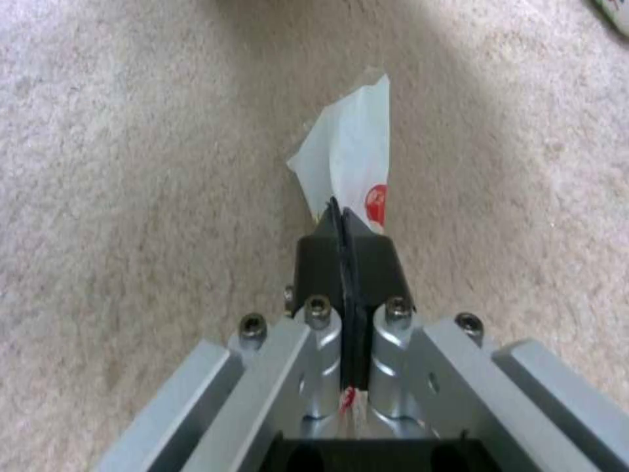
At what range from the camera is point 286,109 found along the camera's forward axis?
0.19 m

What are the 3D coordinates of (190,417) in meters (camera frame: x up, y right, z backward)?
(-0.028, -0.026, -0.066)

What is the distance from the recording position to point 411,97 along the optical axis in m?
0.21

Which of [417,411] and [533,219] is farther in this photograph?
[533,219]

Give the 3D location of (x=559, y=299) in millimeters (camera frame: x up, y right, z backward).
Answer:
(-24, 124, -161)

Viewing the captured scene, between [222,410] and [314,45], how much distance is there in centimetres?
19.7

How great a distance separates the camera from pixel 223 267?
0.493ft

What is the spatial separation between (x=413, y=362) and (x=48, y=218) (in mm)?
168

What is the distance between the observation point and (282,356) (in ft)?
0.25

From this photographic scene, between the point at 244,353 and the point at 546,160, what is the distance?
20.6cm

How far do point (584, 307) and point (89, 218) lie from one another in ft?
0.81

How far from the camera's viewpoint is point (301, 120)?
0.19 metres

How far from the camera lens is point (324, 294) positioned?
0.10m

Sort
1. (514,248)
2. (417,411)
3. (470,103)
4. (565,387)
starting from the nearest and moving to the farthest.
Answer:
(565,387) < (417,411) < (514,248) < (470,103)

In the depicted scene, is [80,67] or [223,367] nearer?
[223,367]

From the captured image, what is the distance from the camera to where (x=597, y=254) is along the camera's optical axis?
0.17m

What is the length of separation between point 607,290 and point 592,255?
0.01 m

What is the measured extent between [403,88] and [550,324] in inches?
5.17

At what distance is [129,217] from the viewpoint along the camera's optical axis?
154mm

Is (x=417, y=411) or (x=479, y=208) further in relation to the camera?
(x=479, y=208)

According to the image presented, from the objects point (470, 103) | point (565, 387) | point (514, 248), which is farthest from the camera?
point (470, 103)

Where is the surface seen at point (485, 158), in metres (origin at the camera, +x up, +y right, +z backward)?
(0.035, 0.103, -0.193)

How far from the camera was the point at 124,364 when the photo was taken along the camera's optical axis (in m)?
0.13
